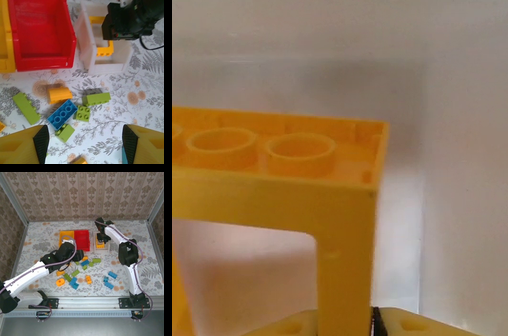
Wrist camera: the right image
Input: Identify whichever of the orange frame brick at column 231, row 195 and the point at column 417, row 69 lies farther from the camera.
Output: the point at column 417, row 69
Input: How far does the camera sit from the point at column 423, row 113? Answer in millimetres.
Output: approx. 129 millimetres
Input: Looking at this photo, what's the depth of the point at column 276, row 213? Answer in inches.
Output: approx. 2.4 inches
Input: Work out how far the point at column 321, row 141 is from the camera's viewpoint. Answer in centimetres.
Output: approx. 7.6 centimetres
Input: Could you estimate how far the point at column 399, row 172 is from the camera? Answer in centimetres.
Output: approx. 13.1 centimetres
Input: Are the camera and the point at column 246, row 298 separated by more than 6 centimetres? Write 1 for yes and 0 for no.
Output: 1
